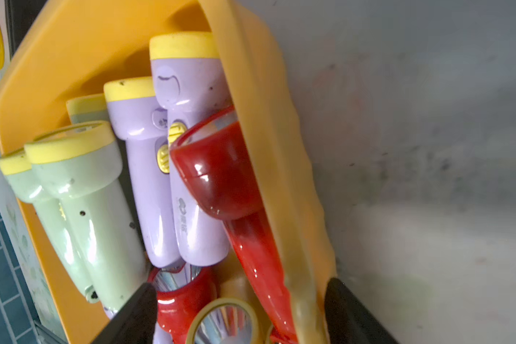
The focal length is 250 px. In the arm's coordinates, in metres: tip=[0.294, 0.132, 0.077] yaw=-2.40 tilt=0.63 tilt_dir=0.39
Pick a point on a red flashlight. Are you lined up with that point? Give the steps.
Red flashlight: pixel (185, 287)
Where the gripper would land if lowered straight down: (251, 268)
Offset right in the image ≈ -0.047 m
Offset up in the image ≈ -0.036 m
Image right, in the arm's axes = (cos(yaw), sin(yaw)) = (cos(-2.40), sin(-2.40)) = (-0.737, -0.675)
Image up, in the arm's axes = (-sin(yaw), cos(yaw)) = (0.675, -0.737)
Move = offset right × image right + offset up × image up = -0.047 × (-0.737, -0.675) + (-0.036) × (0.675, -0.737) = (0.010, 0.058) m
New position = tip + move = (0.294, 0.132) + (0.010, 0.058) = (0.304, 0.190) m
Length of the move = √(0.010² + 0.058²) = 0.059 m
Lined up (within 0.02 m)? 0.059 ≥ 0.02, so no
